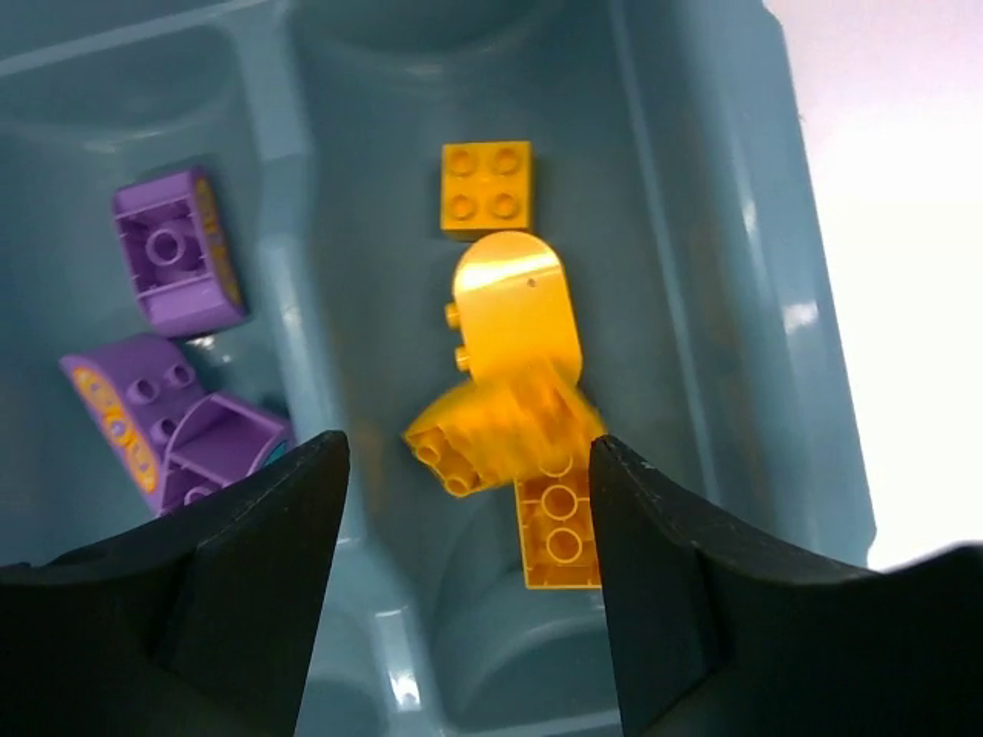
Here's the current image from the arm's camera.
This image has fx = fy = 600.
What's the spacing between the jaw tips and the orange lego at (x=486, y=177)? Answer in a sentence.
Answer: The Euclidean distance from the gripper fingertips to the orange lego at (x=486, y=177) is 105 mm.
